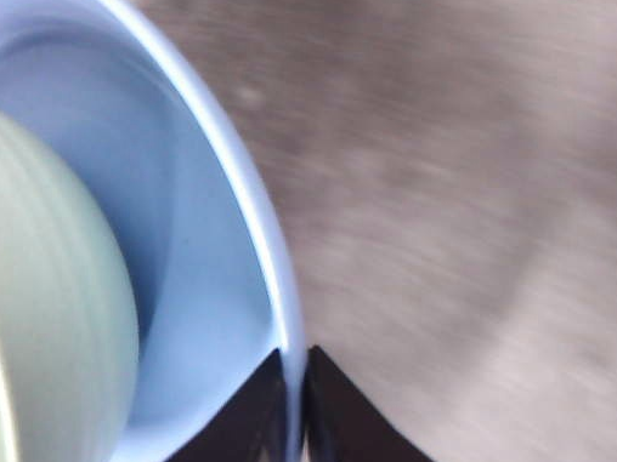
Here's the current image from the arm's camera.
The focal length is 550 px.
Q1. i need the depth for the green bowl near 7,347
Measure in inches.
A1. 3.9 in.

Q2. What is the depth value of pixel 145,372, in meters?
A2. 0.166 m.

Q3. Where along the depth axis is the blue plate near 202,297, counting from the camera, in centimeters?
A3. 15.1 cm.

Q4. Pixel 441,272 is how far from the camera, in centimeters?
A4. 17.8 cm.

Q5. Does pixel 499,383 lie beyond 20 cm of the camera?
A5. No.

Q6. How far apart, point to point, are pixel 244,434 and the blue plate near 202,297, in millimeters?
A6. 71 mm.

